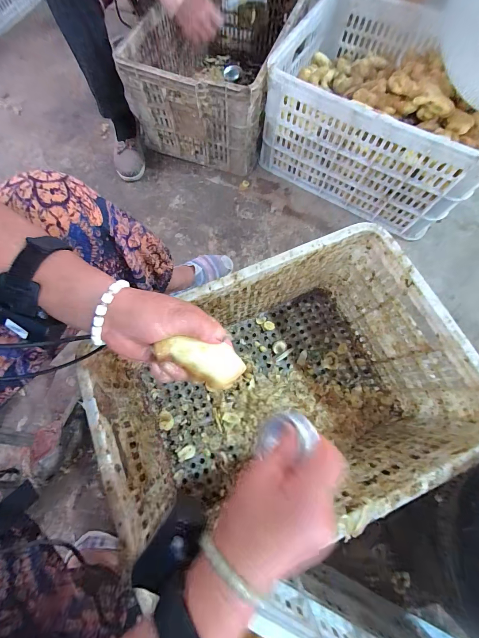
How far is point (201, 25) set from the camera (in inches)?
24.08

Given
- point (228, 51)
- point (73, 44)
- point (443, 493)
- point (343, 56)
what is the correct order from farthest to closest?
1. point (228, 51)
2. point (343, 56)
3. point (73, 44)
4. point (443, 493)

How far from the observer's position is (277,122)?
69.0 centimetres

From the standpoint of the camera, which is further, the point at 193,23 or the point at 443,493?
the point at 193,23

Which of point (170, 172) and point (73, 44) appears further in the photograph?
point (170, 172)

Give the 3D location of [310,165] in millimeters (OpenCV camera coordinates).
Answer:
(183, -412, 751)

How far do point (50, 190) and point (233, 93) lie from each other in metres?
0.496

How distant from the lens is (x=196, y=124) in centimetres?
69.7

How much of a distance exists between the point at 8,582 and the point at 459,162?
92.6 centimetres

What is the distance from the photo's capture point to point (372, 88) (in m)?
0.637

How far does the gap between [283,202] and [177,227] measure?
31.3 centimetres

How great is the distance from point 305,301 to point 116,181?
65.0cm

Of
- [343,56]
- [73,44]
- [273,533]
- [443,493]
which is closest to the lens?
[273,533]

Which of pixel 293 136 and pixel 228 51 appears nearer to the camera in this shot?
pixel 293 136

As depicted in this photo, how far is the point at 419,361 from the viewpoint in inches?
21.40

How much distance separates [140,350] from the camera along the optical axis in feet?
0.937

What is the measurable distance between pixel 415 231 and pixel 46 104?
1.231m

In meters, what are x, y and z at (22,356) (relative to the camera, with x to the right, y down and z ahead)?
(-0.303, 0.048, 0.395)

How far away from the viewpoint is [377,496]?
15.80 inches

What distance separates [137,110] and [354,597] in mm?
1140

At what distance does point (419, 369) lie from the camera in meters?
0.557

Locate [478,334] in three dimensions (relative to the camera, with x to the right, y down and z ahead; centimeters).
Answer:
(56.2, 2.8, 74.4)

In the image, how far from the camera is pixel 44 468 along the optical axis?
613 mm
